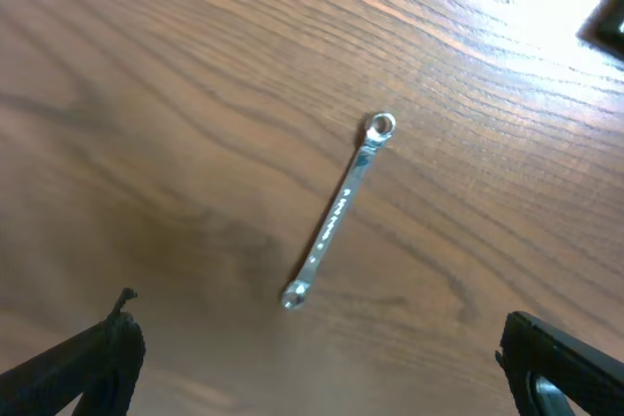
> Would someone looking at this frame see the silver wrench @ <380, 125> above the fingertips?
Yes.
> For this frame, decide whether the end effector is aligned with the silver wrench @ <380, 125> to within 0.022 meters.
no
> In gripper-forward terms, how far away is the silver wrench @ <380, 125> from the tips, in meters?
That'd be 0.166 meters.
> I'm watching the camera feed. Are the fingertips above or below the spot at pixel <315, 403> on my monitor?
In the image, the fingertips are above the spot at pixel <315, 403>.
